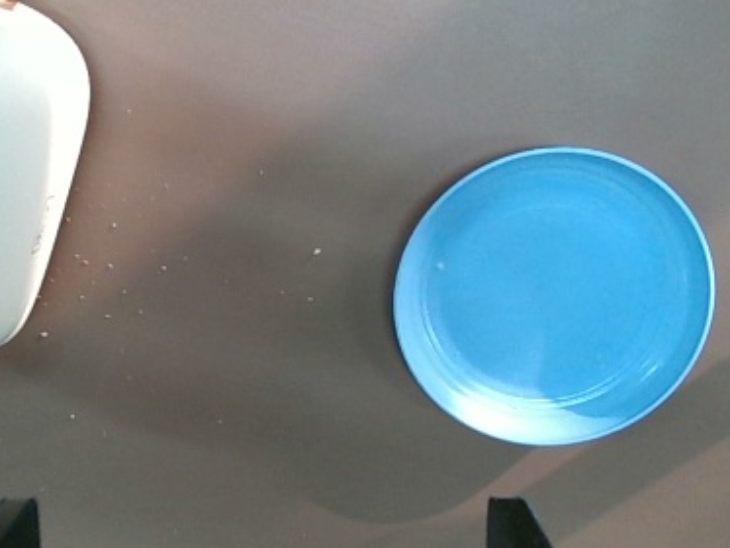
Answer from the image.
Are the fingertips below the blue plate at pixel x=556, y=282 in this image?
Yes
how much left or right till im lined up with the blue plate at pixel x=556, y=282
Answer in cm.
Right: 16.8cm
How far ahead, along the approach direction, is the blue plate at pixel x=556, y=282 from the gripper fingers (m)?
0.332m
